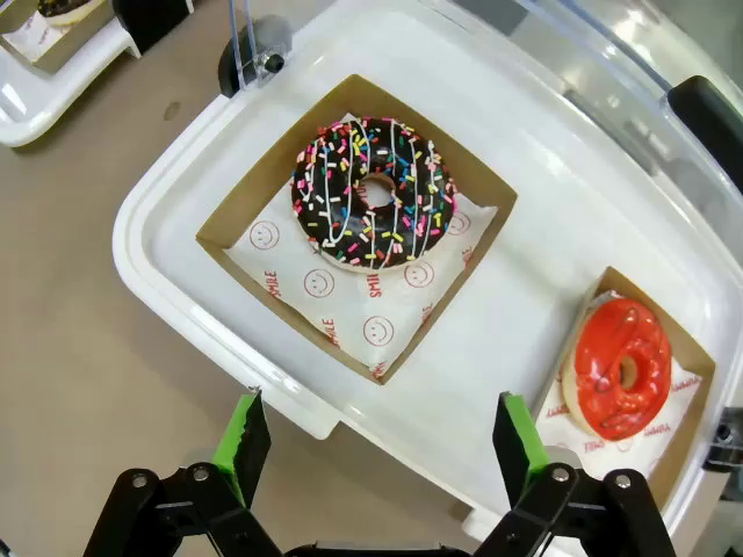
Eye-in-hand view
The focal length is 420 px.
Operator: If the red donut located at <618, 366> gets towed away from the middle of the image, which side goes last, right or left?
Robot: left
Operator: If the gripper is at the image centre, which way, left or right, must it move in the image to get away from the red donut located at <618, 366>?
Robot: left
